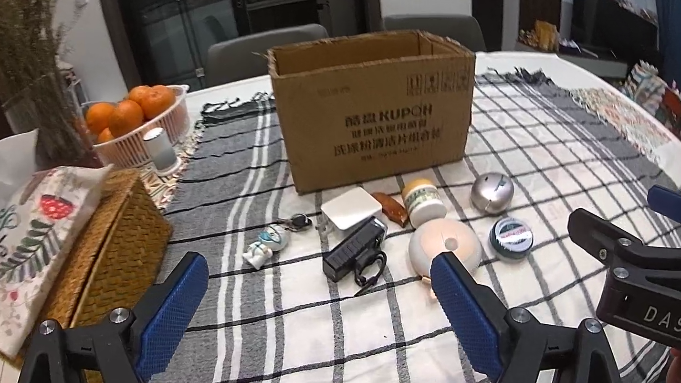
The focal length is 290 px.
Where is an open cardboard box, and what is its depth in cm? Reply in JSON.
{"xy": [372, 117], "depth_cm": 30.5}
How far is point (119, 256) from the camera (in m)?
0.223
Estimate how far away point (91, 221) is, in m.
0.227
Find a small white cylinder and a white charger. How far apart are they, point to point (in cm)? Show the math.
Small white cylinder: pixel (158, 150), depth ~ 41.7 cm
White charger: pixel (351, 208), depth ~ 30.1 cm
Offset in the image plane ~ 29.9 cm
Depth offset = 41.7 - 30.1 = 11.6 cm
Distance = sqrt(offset in the image plane**2 + depth offset**2) = sqrt(29.9**2 + 11.6**2) = 32.1 cm
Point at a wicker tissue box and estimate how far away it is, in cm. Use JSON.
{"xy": [103, 236], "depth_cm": 20.8}
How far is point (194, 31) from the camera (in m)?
1.450
